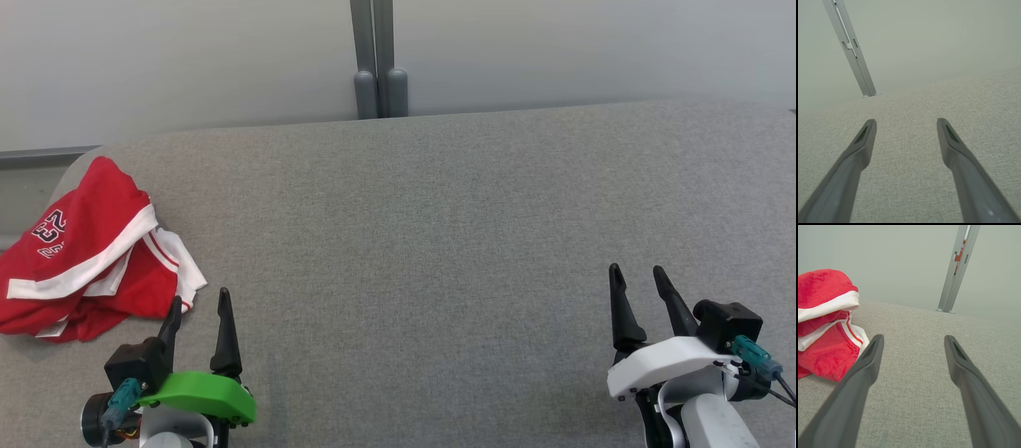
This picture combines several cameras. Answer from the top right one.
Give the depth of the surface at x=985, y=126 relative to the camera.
25.2 cm
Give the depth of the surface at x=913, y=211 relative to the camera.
17.2 cm
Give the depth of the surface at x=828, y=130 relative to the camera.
33.4 cm
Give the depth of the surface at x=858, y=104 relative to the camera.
41.3 cm
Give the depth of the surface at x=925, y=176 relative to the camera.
20.1 cm
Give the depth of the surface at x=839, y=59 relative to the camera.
67.4 cm
